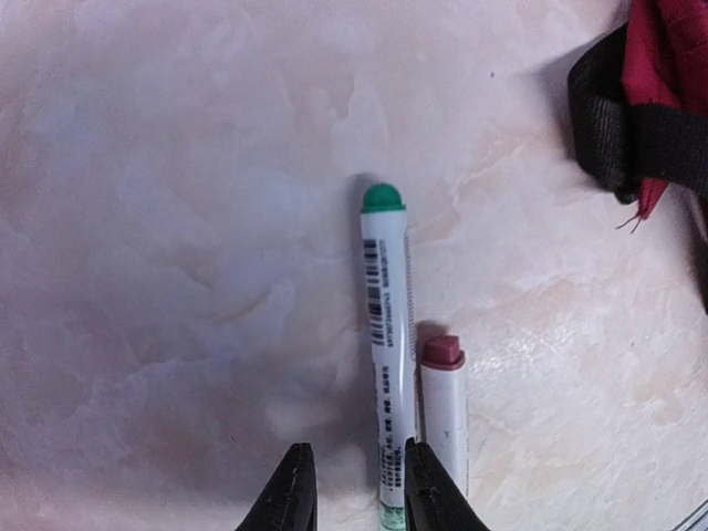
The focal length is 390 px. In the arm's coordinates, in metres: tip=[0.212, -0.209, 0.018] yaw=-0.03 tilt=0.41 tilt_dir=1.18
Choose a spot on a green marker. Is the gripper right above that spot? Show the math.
Green marker: pixel (386, 354)
Where the gripper would land: (351, 433)
Gap right in the picture ≈ 0.009 m
Gap up in the picture ≈ 0.026 m
Picture right, in the arm's axes = (cos(yaw), sin(yaw)) = (cos(-0.03), sin(-0.03)) = (1.000, -0.030)
Picture up, in the arm's axes = (-sin(yaw), cos(yaw)) = (0.030, 1.000)
Move = gap right · picture right + gap up · picture up = 0.009 · (1.000, -0.030) + 0.026 · (0.030, 1.000) = (0.010, 0.026) m
New position = tip + move = (0.212, -0.209) + (0.010, 0.026) = (0.222, -0.183) m
Length of the move = √(0.010² + 0.026²) = 0.028 m
Lined up (within 0.02 m)? 0.028 ≥ 0.02, so no
